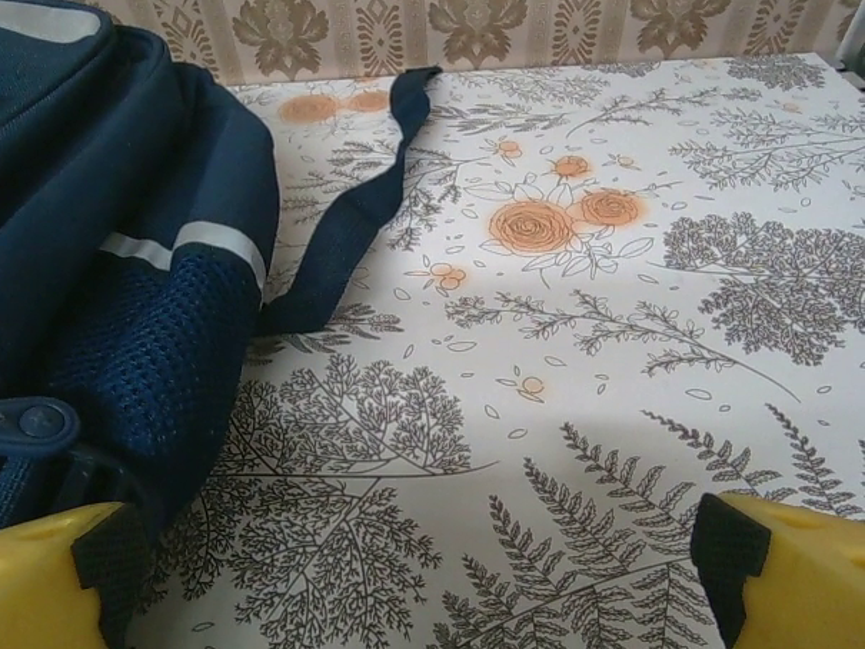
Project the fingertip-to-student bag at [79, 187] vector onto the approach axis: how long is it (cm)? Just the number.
9.9

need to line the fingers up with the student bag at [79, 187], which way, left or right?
left

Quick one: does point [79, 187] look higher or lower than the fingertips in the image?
higher

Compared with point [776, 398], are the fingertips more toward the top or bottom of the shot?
bottom

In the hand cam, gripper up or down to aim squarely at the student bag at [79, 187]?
up

